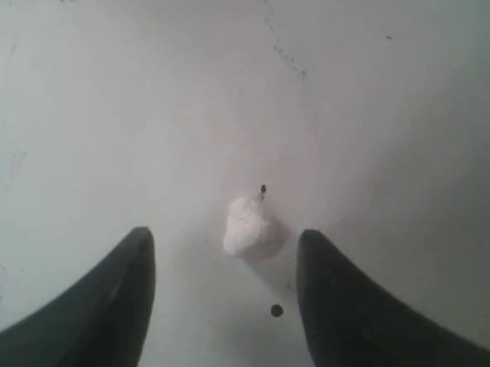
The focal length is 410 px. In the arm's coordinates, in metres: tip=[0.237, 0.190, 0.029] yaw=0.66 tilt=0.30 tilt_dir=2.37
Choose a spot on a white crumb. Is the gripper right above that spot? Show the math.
White crumb: at (248, 229)
Where the gripper would land: (224, 240)
Offset right in the picture ~ 0.007 m
Offset up in the picture ~ 0.004 m
Picture right, in the arm's axes = (cos(yaw), sin(yaw)) = (cos(0.66), sin(0.66)) = (0.790, 0.613)
Picture up, in the arm's axes = (-sin(yaw), cos(yaw)) = (-0.613, 0.790)
Move = offset right * picture right + offset up * picture up = 0.007 * (0.790, 0.613) + 0.004 * (-0.613, 0.790) = (0.003, 0.007) m
Target = tip + move = (0.237, 0.190) + (0.003, 0.007) = (0.240, 0.197) m
Distance to move = sqrt(0.003**2 + 0.007**2) = 0.008 m
Lined up (within 0.02 m)? 0.008 < 0.02, so yes
